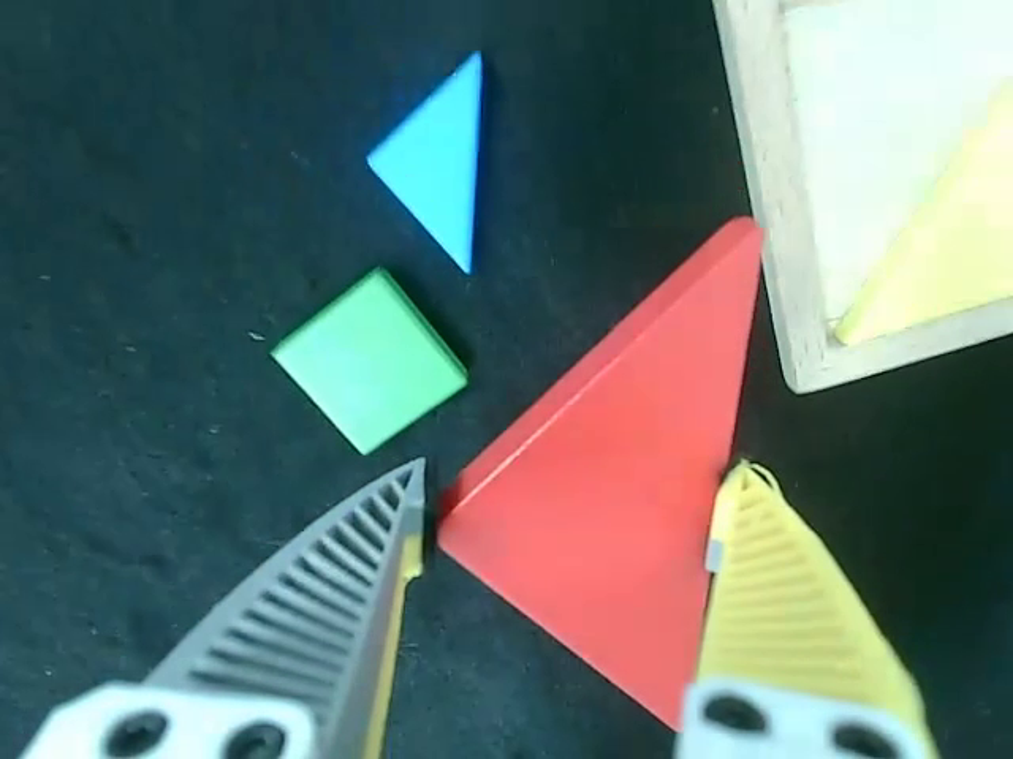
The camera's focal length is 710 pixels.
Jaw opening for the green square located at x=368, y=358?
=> 1.4 inches
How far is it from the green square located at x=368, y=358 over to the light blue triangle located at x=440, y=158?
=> 2.0 inches
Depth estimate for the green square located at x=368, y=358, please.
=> 7.0 inches
